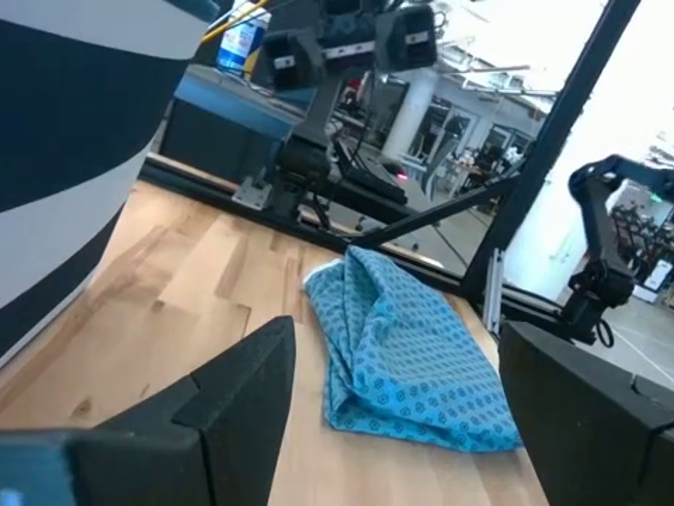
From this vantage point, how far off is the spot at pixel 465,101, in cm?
470.5 cm

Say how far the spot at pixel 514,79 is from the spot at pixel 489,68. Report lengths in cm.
28.5 cm

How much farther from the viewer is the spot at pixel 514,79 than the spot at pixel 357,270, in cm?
394.0 cm

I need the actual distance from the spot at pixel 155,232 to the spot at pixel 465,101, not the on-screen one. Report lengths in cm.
465.2 cm

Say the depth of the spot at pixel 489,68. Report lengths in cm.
459.4 cm

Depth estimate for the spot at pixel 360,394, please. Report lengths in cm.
40.1 cm

